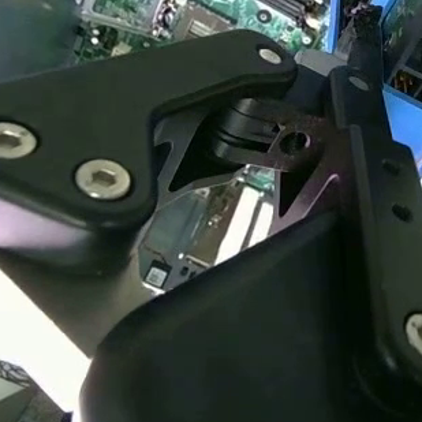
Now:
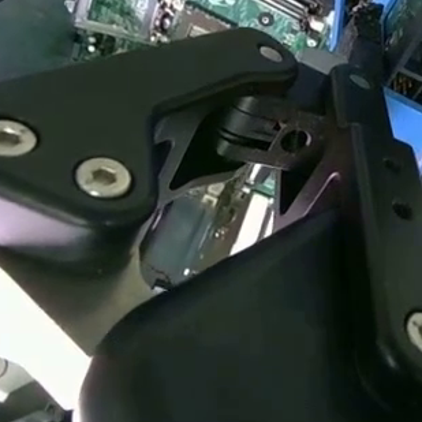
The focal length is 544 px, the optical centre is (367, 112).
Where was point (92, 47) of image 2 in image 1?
[95, 39]
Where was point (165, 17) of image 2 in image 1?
[168, 11]
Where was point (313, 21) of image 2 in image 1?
[309, 18]
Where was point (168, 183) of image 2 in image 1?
on the gripper
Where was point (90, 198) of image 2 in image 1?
on the gripper
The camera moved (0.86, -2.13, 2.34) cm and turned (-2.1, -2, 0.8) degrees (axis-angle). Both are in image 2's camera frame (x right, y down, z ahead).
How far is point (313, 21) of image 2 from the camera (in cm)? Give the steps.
Match in image 1: (309, 18)
Lens distortion: small
Corrected for the turn = (309, 18) rotated by (2.1, 2, -0.8) degrees = (326, -2)
Parallax in y = -2 − 21 = -23 px
Pixels from centre = -2 − 112 = -114 px
Depth = (focal length × move down − pixels from centre × move ahead) / parallax = (544 × (-2.13) − (-114) × 2.34) / (-23) = (-1158.72 − (-266.76)) / (-23) = -891.96 / (-23) = 38.8 cm
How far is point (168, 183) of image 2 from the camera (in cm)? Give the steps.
Match in image 1: it moves with the camera, so can't triangulate
Depth by eye ≈ 9.6 cm
